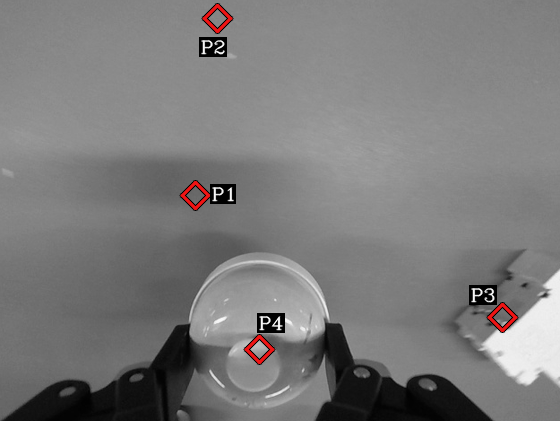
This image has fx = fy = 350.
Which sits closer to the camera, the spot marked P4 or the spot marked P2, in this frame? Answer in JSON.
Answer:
{"value": "spot marked P4"}
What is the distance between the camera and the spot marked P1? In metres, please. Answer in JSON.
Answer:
{"value_m": 0.235}
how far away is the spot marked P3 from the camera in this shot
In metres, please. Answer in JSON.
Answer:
{"value_m": 0.225}
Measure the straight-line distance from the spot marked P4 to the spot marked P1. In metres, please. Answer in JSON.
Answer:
{"value_m": 0.135}
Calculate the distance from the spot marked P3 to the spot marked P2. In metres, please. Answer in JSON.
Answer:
{"value_m": 0.268}
